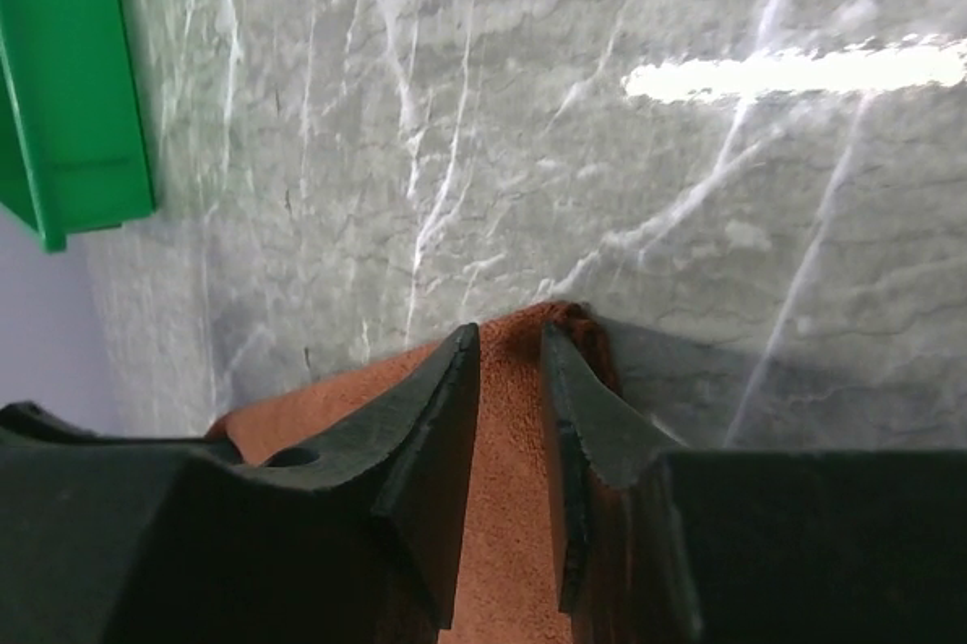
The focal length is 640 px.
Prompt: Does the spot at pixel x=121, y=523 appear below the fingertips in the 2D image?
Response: Yes.

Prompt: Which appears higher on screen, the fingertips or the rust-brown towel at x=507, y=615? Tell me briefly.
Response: The fingertips are higher in the picture.

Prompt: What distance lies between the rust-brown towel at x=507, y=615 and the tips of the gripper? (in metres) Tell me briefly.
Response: The rust-brown towel at x=507, y=615 is located 0.092 metres from the end effector's fingertips.

